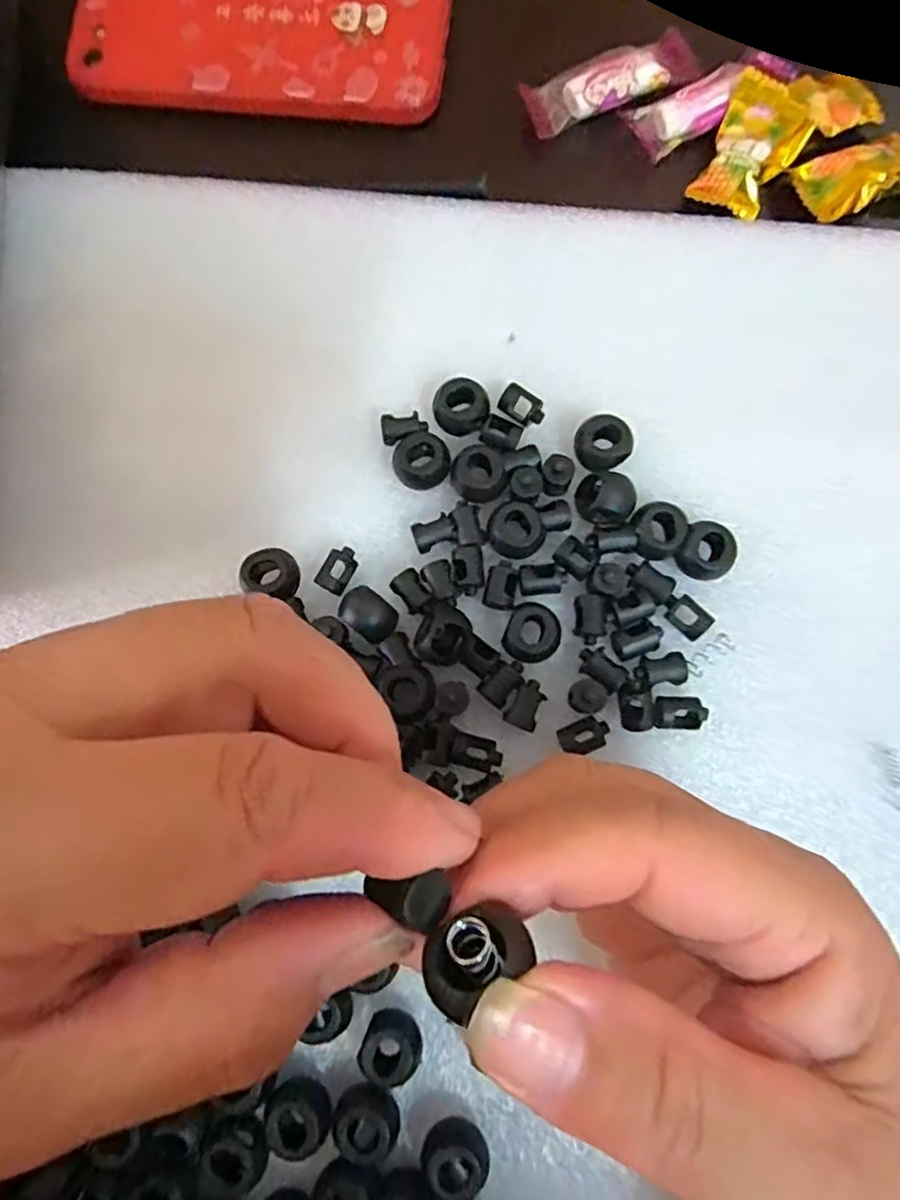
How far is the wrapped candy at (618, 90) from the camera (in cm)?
24.5
